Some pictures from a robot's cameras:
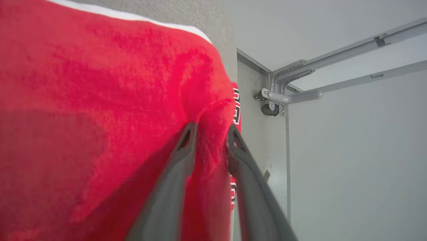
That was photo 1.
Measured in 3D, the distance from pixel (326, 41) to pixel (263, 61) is 10.0 in.
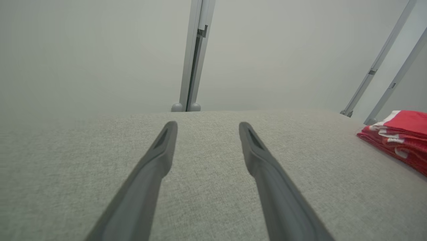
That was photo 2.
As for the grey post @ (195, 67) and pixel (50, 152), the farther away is the grey post @ (195, 67).
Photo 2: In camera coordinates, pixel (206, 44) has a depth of 20.4 in.
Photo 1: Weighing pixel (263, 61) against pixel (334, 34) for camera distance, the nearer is pixel (334, 34).
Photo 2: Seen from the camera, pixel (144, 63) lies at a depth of 18.7 in.
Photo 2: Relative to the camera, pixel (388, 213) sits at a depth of 6.4 in.
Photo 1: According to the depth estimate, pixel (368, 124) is 23.4 in from the camera.
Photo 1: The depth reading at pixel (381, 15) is 19.3 in.
